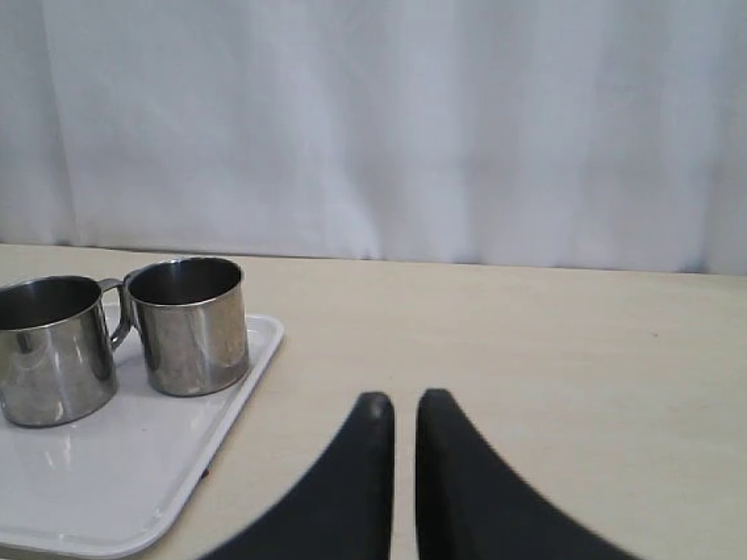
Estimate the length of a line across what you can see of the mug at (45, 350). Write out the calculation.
Real size ≈ 11.0 cm
Opposite edges: (28, 280), (64, 423)
Size in pixels = √((64 − 28)² + (423 − 280)²) = 147 px
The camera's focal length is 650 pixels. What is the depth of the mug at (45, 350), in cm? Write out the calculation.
Distance = focal length × real size ÷ size in pixels = 650 × 11.0 ÷ 147 = 48.6 cm
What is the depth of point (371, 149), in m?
0.69
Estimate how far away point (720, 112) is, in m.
0.65
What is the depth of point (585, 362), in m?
0.56
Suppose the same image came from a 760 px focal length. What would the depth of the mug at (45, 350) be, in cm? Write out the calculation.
Distance = focal length × real size ÷ size in pixels = 760 × 11.0 ÷ 147 = 56.9 cm
